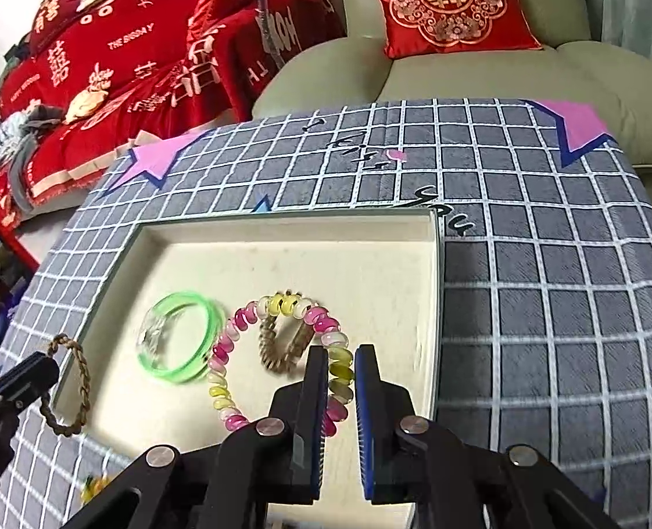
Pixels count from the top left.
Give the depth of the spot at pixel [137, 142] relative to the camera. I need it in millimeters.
Approximately 989 millimeters.

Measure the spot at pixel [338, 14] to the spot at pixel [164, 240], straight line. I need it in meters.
I get 1.358 meters.

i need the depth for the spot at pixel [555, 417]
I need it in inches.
Estimated at 6.7 inches.

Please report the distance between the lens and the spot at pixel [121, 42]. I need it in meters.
I'd say 1.280 meters.

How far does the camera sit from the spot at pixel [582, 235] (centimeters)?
Around 24.0 centimeters.

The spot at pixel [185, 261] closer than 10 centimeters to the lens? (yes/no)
No.

